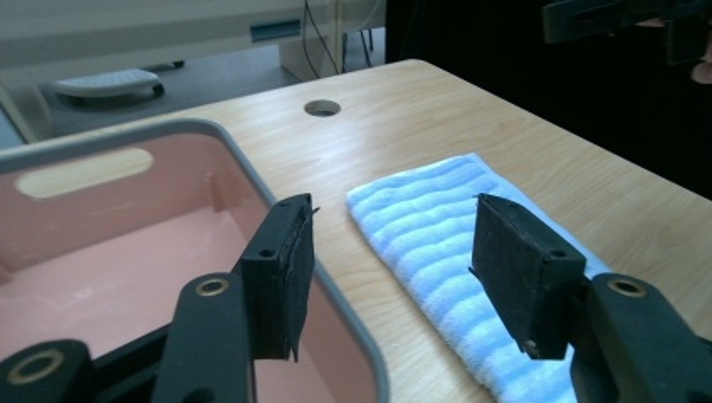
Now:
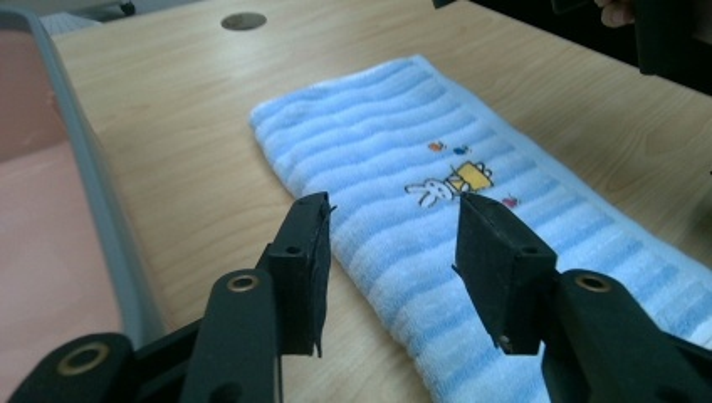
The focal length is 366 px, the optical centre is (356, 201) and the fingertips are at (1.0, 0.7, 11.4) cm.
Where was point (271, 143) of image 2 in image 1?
[367, 221]
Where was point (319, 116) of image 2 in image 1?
[402, 201]
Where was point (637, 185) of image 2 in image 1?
[652, 273]
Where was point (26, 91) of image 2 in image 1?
[193, 172]
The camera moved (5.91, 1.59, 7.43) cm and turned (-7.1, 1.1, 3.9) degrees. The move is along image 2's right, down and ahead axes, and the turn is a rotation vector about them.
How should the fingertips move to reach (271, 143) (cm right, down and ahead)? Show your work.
Same point in image 1: (367, 221)
Lens distortion: small
Corrected for the turn = (367, 221) rotated by (7.1, -1.1, -3.9) degrees = (360, 175)
Shift in x = 360 − 271 = 89 px
Pixels from centre = 360 − 356 = 4 px
Depth = (focal length × move right − pixels from centre × move ahead) / shift = (366 × 5.91 − 4 × 7.43) / 89 = (2163.06 − 29.72) / 89 = 2133.34 / 89 = 24.0 cm
Right of the camera = (x − centre x) × depth / focal length = (271 − 356) × 24.0 / 366 = -5.6 cm
Down from the camera = (y − centre y) × depth / focal length = (143 − 201) × 24.0 / 366 = -3.8 cm
From the fingertips = (right, down, depth) − fingertips = (-5.6, -3.8, 24.0) − (1.0, 0.7, 11.4) = (-6.6, -4.5, 12.6) cm
Would closing now pinch that exact spot? no
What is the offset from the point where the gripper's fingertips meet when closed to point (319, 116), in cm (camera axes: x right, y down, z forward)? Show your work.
Same point in image 1: (402, 201)
Lens distortion: small
Corrected for the turn = (402, 201) rotated by (7.1, -1.1, -3.9) degrees = (394, 153)
Shift in x = 394 − 319 = 75 px
Pixels from centre = 394 − 356 = 38 px
Depth = (focal length × move right − pixels from centre × move ahead) / shift = (366 × 5.91 − 38 × 7.43) / 75 = (2163.06 − 282.34) / 75 = 1880.72 / 75 = 25.1 cm
Right of the camera = (x − centre x) × depth / focal length = (319 − 356) × 25.1 / 366 = -2.5 cm
Down from the camera = (y − centre y) × depth / focal length = (116 − 201) × 25.1 / 366 = -5.8 cm
From the fingertips = (right, down, depth) − fingertips = (-2.5, -5.8, 25.1) − (1.0, 0.7, 11.4) = (-3.5, -6.5, 13.7) cm
Would closing now pinch that exact spot? no
